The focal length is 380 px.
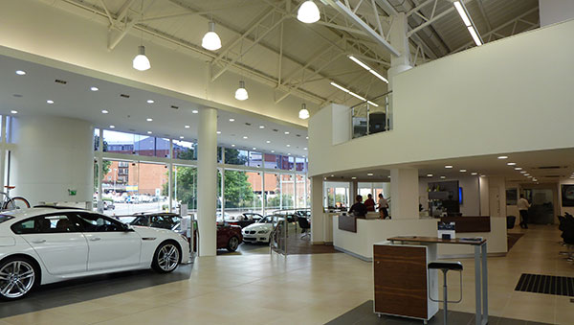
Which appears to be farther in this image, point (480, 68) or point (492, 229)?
point (492, 229)

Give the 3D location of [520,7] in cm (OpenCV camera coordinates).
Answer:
(802, -531, 1317)

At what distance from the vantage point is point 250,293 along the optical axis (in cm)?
618

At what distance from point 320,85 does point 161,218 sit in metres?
10.3

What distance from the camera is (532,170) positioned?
11.1 metres

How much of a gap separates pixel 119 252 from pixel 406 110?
6273 millimetres

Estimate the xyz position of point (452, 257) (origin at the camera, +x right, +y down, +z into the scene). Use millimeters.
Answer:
(4240, 2434, 9875)

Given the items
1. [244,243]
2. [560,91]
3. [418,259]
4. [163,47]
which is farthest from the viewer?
[244,243]

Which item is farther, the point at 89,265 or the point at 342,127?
the point at 342,127

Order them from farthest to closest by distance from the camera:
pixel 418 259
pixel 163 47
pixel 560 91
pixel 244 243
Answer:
pixel 244 243 > pixel 163 47 > pixel 560 91 > pixel 418 259

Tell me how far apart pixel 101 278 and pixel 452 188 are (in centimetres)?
1305

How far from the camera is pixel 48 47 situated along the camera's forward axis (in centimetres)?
908

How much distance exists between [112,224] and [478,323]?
5833 mm

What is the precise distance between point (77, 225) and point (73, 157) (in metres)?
8.51

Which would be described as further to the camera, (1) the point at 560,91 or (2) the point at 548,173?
(2) the point at 548,173

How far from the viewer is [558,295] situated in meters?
5.95

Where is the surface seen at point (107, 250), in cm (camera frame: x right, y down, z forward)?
(-302, 148, 648)

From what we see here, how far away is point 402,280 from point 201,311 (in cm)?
267

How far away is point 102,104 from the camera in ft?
39.3

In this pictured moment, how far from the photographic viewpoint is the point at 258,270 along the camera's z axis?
26.8 feet

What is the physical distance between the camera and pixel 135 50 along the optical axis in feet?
35.6

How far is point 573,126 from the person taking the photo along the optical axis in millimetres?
5832

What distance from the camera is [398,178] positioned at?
9.86 meters
